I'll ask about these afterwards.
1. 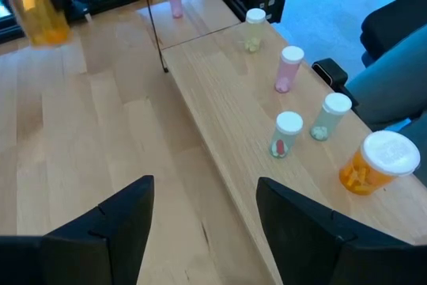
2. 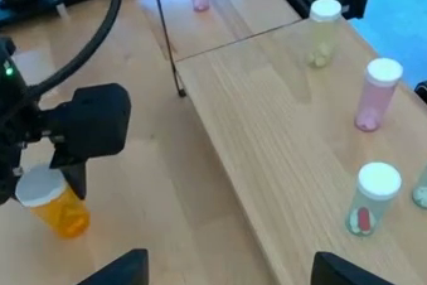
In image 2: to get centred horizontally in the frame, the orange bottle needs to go right.
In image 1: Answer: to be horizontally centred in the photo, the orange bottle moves left.
